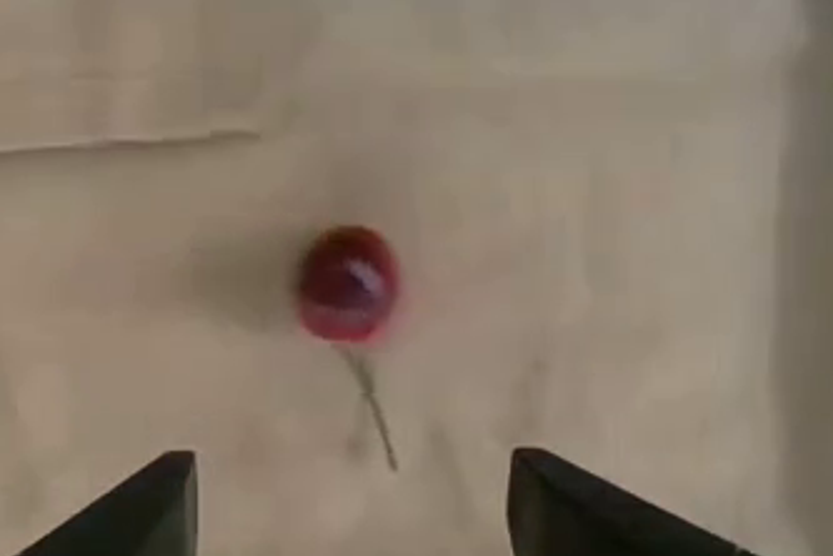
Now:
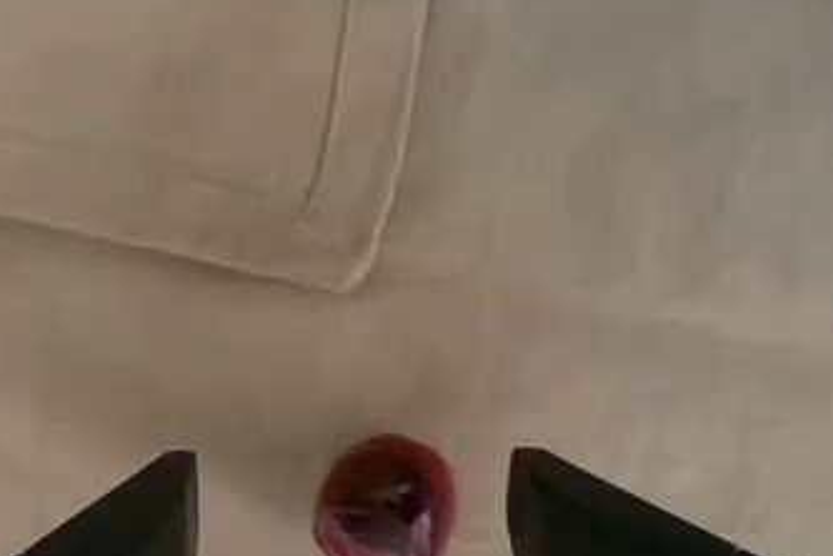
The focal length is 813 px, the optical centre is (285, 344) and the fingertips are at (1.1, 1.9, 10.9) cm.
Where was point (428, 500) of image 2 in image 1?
[377, 265]
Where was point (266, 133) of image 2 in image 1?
[165, 24]
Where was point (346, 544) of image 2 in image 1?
[328, 315]
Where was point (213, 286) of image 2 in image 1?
[160, 159]
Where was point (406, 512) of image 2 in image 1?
[363, 279]
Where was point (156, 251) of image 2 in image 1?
[110, 144]
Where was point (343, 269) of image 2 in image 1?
[252, 112]
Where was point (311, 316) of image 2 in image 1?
[241, 158]
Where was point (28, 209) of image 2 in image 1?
[4, 141]
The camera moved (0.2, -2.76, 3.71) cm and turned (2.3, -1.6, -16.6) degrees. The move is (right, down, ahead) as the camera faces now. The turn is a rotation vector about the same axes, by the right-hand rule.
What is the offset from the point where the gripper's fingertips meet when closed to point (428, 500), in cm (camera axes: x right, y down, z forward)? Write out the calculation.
Match in image 1: (377, 265)
Lens distortion: small
With the camera's turn undone = (377, 265) rotated by (-2.3, 1.6, 16.6) degrees = (414, 330)
Parallax in y = 330 - 500 = -170 px
Pixels from centre = 330 - 344 = -14 px
Depth = (focal length × move down - pixels from centre × move ahead) / parallax = (813 × (-2.76) - (-14) × 3.71) / (-170) = (-2243.88 - (-51.94)) / (-170) = -2191.94 / (-170) = 12.9 cm
Right of the camera = (x - centre x) × depth / focal length = (428 - 285) × 12.9 / 813 = 2.3 cm
Down from the camera = (y - centre y) × depth / focal length = (500 - 344) × 12.9 / 813 = 2.5 cm
From the fingertips = (right, down, depth) - fingertips = (2.3, 2.5, 12.9) - (1.1, 1.9, 10.9) = (1.2, 0.6, 2.0) cm
Would the fingertips close on that exact spot? no
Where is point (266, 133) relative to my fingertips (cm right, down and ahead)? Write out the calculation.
Match in image 1: (165, 24)
Lens distortion: small
With the camera's turn undone = (165, 24) rotated by (-2.3, 1.6, 16.6) degrees = (279, 44)
Parallax in y = 44 - 133 = -89 px
Pixels from centre = 44 - 344 = -300 px
Depth = (focal length × move down - pixels from centre × move ahead) / parallax = (813 × (-2.76) - (-300) × 3.71) / (-89) = (-2243.88 - (-1113)) / (-89) = -1130.88 / (-89) = 12.7 cm
Right of the camera = (x - centre x) × depth / focal length = (266 - 285) × 12.7 / 813 = -0.3 cm
Down from the camera = (y - centre y) × depth / focal length = (133 - 344) × 12.7 / 813 = -3.3 cm
From the fingertips = (right, down, depth) - fingertips = (-0.3, -3.3, 12.7) - (1.1, 1.9, 10.9) = (-1.4, -5.2, 1.8) cm
Would the fingertips close on that exact spot? no
